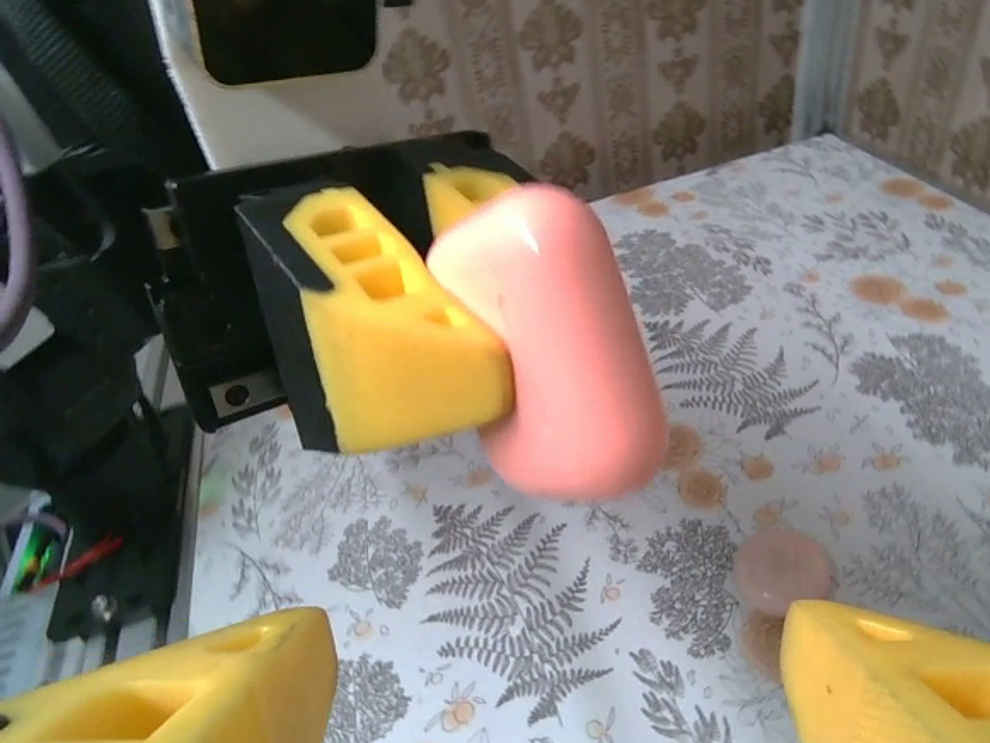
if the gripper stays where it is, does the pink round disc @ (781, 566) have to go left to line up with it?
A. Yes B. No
A
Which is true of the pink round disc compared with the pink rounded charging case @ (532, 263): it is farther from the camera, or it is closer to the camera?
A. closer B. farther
B
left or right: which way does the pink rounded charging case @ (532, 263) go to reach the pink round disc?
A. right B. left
A
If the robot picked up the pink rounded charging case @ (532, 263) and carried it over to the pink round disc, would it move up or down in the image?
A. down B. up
A
